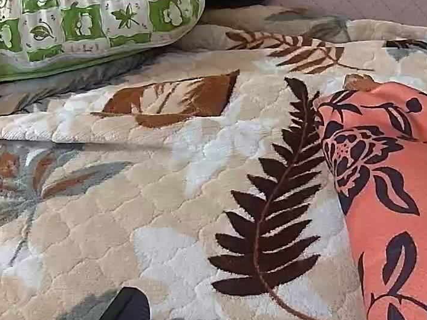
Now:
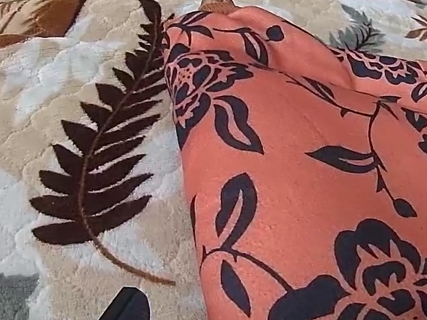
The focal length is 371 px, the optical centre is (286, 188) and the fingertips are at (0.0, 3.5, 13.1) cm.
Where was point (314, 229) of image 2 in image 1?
out of view
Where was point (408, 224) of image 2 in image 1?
out of view
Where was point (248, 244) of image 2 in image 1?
[411, 289]
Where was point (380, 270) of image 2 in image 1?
out of view
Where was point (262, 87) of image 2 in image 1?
[412, 157]
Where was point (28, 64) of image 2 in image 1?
[192, 140]
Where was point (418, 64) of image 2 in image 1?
out of view
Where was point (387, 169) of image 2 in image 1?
out of view
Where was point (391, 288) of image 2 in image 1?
out of view
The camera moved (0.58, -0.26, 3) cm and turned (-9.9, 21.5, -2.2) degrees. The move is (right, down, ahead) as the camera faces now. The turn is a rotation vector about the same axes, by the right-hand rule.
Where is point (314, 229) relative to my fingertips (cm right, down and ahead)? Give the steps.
In image 1: out of view, so can't triangulate
Estimated depth ~ 12.3 cm
Right of the camera = (x - centre x) * depth / focal length = (314 - 286) * 12.3 / 371 = 0.9 cm
Down from the camera = (y - centre y) * depth / focal length = (229 - 188) * 12.3 / 371 = 1.4 cm
From the fingertips = (right, down, depth) - fingertips = (0.9, 1.4, 12.3) - (0.0, 3.5, 13.1) = (0.9, -2.1, -0.8) cm
Between the fingers? no
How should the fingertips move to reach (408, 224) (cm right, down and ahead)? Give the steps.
In image 1: out of view, so can't triangulate
Estimated depth ~ 14.1 cm
Right of the camera ~ 4.8 cm
Down from the camera ~ 1.4 cm
From the fingertips = (right, down, depth) - fingertips = (4.8, 1.4, 14.1) - (0.0, 3.5, 13.1) = (4.8, -2.1, 1.0) cm
Between the fingers? maybe
